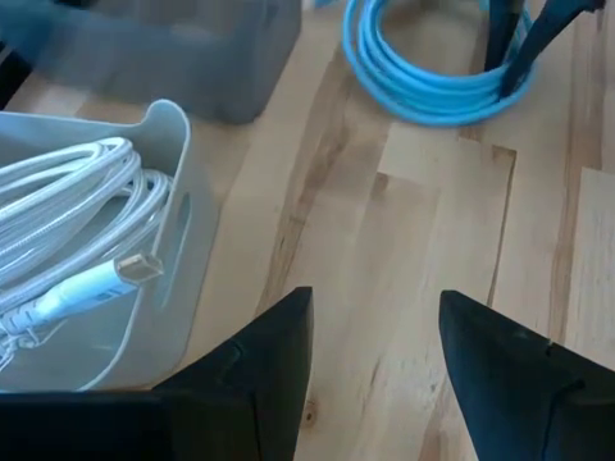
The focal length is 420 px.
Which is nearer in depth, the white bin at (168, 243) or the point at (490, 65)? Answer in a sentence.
Of the two, the white bin at (168, 243) and the point at (490, 65), the one nearest the camera is the white bin at (168, 243).
